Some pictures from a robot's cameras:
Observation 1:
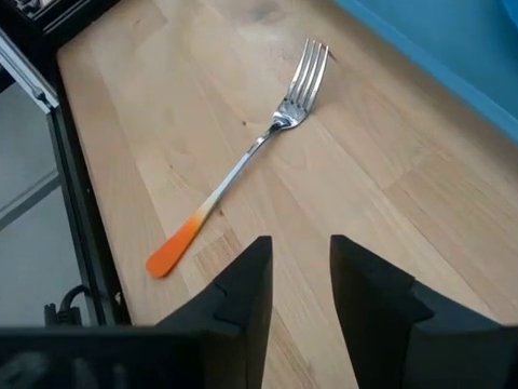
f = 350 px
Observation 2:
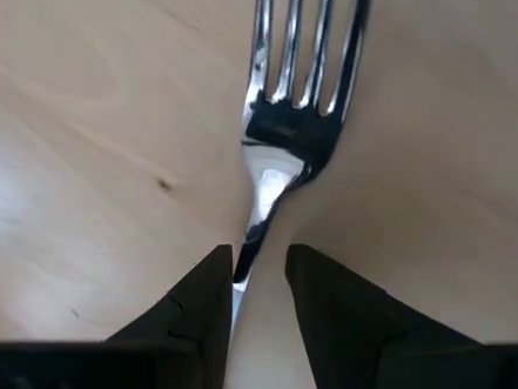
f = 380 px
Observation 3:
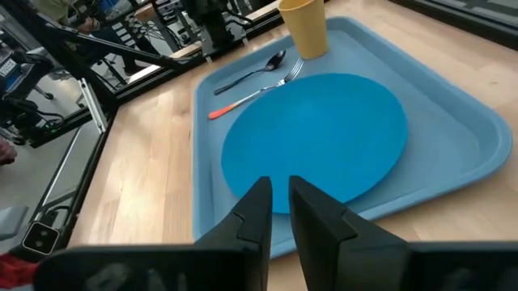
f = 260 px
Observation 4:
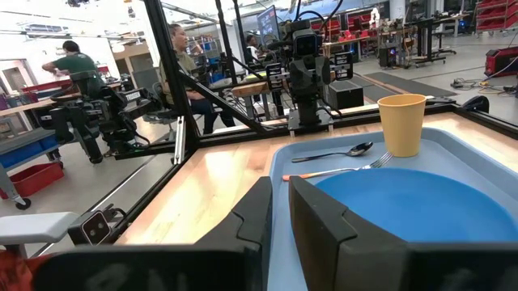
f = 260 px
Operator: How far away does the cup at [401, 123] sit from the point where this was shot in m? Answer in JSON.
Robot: {"estimate_m": 0.474}
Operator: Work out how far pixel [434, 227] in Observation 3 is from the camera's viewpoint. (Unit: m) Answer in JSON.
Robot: {"estimate_m": 0.241}
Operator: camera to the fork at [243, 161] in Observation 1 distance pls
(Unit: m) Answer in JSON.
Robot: {"estimate_m": 0.260}
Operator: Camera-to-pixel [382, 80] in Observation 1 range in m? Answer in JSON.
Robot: {"estimate_m": 0.246}
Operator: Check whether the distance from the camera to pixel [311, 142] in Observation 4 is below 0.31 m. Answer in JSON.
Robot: {"estimate": false}
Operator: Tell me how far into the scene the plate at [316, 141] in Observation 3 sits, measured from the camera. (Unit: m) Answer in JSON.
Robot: {"estimate_m": 0.359}
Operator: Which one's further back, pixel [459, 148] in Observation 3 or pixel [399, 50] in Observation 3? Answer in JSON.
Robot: {"estimate": "pixel [399, 50] in Observation 3"}
